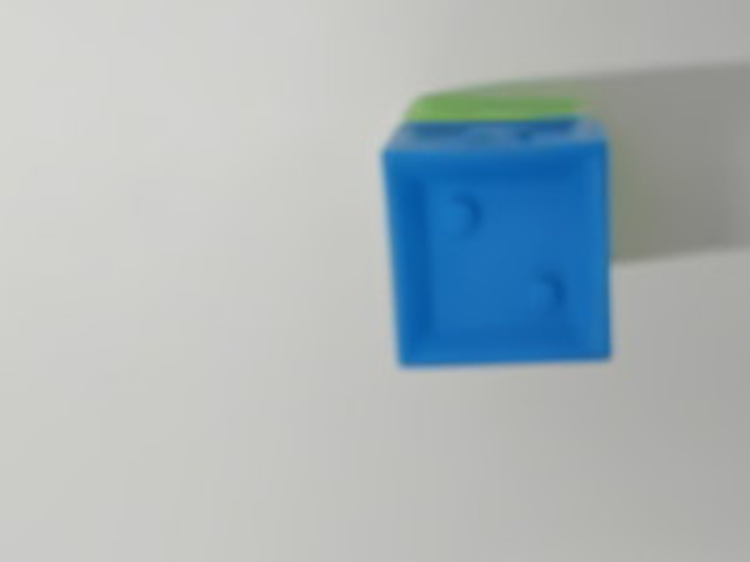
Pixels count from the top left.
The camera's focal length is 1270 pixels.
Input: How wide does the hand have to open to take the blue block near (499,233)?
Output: Best guess: 5.2 centimetres.
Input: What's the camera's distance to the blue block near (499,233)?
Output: The depth is 30.5 centimetres.
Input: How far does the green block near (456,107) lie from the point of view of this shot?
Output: 38.9 centimetres, roughly.
